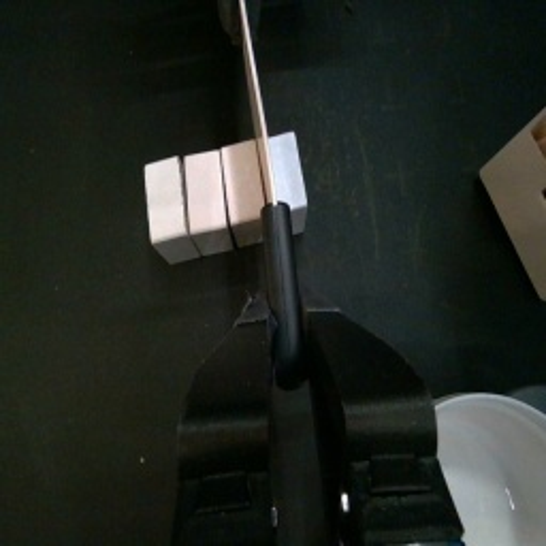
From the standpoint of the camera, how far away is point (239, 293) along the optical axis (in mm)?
194

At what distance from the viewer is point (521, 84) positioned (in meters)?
0.223

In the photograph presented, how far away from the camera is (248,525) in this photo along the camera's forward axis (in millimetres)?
63

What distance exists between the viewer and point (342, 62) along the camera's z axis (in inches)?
8.87

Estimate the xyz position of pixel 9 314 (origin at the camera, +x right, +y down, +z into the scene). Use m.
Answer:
(-0.153, 0.019, 0.191)

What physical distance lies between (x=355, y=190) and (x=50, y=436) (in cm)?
20.2

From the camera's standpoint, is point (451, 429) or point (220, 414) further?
point (451, 429)

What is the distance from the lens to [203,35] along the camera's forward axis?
0.228 meters

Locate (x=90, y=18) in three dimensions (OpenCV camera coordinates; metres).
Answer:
(-0.128, -0.132, 0.231)

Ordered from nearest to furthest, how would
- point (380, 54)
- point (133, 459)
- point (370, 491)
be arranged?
point (370, 491)
point (133, 459)
point (380, 54)

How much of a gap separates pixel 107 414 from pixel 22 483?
0.049 m

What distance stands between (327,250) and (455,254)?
0.077 metres

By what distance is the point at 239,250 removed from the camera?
0.199 meters

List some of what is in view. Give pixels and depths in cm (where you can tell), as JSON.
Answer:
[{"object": "roll", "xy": [214, 197], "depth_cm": 16.5}, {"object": "blade", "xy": [248, 86]}]

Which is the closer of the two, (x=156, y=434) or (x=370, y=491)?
(x=370, y=491)

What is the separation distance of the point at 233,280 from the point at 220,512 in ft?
0.444

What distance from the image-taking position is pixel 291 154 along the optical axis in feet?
0.559

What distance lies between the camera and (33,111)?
216mm
